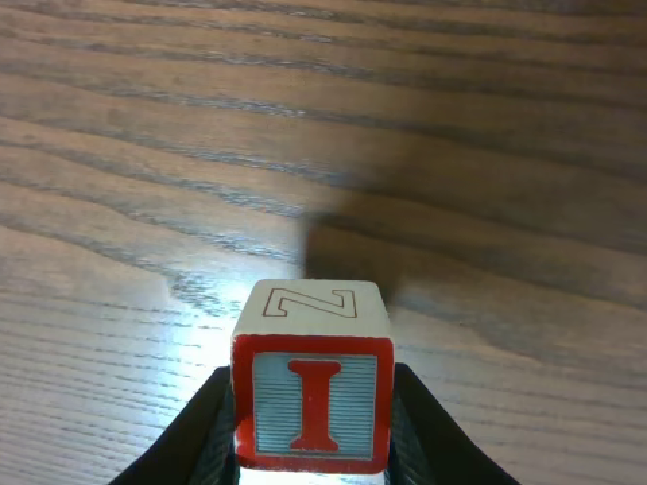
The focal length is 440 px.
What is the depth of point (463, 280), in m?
0.12
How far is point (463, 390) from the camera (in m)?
0.13
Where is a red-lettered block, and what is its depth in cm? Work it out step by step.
Position in the image: (313, 363)
Edges: (232, 377), (392, 377)
Apparent size = 392 - 232 = 160 px
Real size ≈ 3.0 cm
Distance = focal length * real size / apparent size = 440 * 3.0 / 160 = 8.2 cm
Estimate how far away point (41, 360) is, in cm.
15.0
